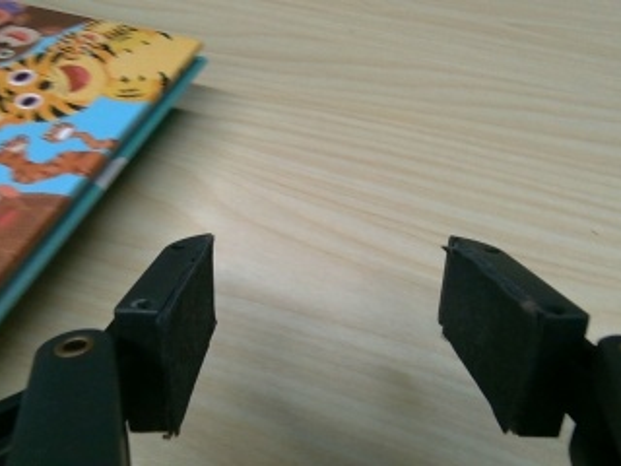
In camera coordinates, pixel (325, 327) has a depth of 5.0 inches.
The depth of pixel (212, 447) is 4.2 inches.
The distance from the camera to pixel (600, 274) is 5.7 inches.
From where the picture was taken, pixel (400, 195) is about 6.3 inches away.
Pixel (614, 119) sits 7.5 inches from the camera.
